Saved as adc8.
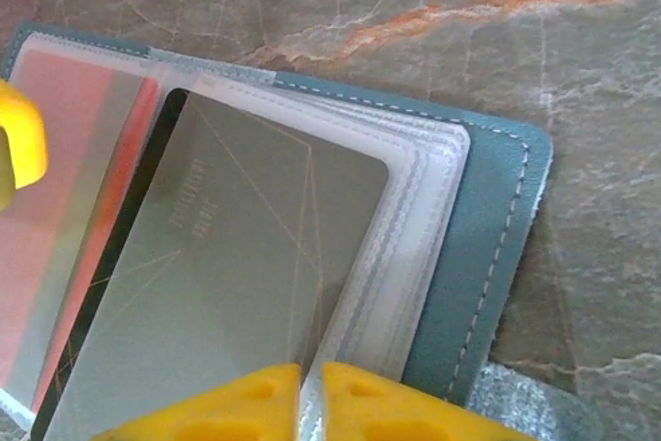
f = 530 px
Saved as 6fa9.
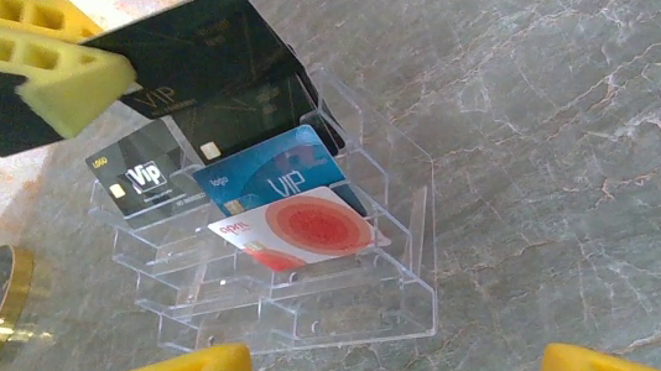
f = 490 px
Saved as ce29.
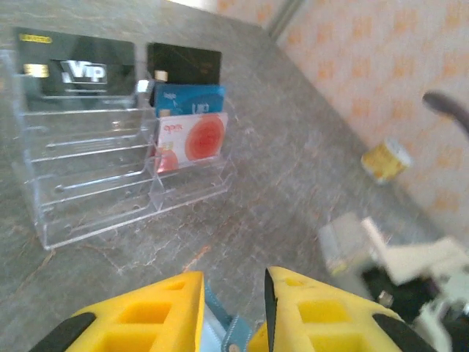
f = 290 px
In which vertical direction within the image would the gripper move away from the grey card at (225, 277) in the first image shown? Down
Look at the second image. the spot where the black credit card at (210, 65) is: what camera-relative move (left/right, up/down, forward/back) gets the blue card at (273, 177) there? 0.016 meters left; 0.046 meters up; 0.038 meters back
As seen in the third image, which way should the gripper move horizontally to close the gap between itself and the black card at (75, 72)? Left
